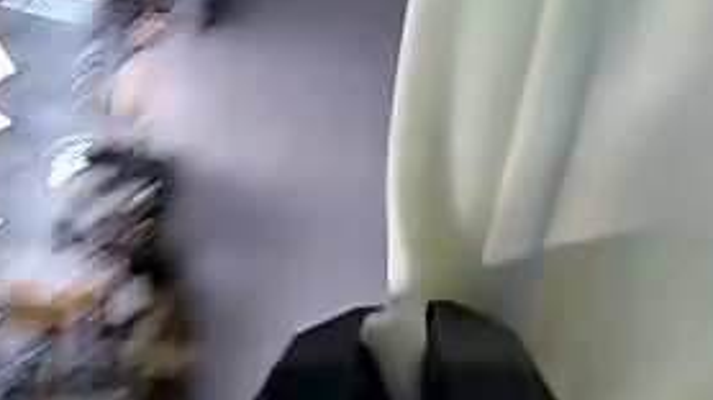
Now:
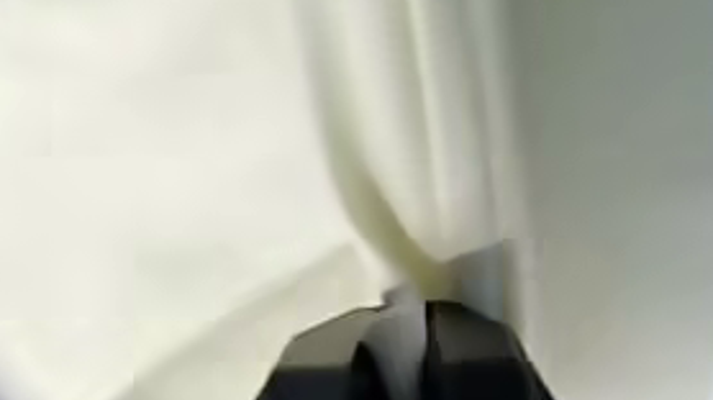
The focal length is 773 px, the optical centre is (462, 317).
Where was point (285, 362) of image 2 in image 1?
on the gripper
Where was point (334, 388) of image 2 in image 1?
on the gripper
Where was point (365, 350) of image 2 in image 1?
on the gripper
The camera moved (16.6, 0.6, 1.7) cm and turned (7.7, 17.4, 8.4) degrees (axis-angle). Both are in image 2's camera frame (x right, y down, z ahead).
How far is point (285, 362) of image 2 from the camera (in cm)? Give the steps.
In image 1: it moves with the camera, so can't triangulate
Depth by eye ≈ 7.5 cm
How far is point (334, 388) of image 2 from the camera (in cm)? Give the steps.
In image 1: it moves with the camera, so can't triangulate
Depth by eye ≈ 7.1 cm
